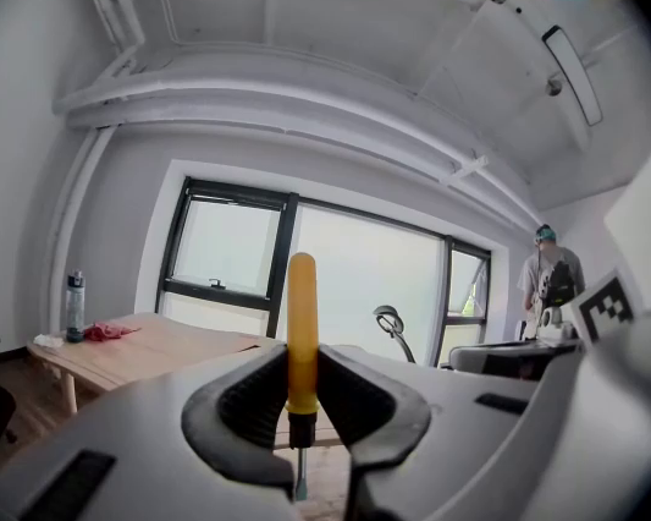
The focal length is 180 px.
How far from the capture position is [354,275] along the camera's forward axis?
1.60 meters

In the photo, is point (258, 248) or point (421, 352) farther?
point (421, 352)

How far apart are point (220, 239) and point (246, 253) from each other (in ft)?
0.80

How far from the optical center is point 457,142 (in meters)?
0.95

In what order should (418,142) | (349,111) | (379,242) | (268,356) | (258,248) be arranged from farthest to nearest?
(379,242) → (258,248) → (418,142) → (349,111) → (268,356)

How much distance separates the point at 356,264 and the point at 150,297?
1650 millimetres

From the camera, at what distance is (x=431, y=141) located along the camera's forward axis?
2.984 ft

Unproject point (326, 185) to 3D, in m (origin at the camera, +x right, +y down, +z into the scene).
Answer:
(0.016, -0.525, 1.238)

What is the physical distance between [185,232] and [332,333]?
148.4cm

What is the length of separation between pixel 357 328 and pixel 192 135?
204.4 cm

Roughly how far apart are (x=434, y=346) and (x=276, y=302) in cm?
167.8

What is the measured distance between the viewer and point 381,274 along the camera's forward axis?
167.1cm

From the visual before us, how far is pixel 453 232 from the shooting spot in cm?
174.4

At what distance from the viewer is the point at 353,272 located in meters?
1.60

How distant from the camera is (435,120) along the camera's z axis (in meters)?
0.92

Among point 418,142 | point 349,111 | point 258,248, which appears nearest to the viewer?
point 349,111

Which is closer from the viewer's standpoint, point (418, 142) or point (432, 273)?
point (418, 142)

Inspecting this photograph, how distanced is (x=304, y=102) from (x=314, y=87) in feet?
0.53

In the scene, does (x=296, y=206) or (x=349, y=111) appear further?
(x=296, y=206)

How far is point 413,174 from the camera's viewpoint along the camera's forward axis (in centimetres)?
134.1

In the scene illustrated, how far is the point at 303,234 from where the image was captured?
150.8 cm

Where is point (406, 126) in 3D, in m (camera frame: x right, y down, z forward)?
(0.459, -0.717, 0.850)

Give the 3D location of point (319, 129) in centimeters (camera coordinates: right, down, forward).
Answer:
(-1.7, -77.2, 94.9)
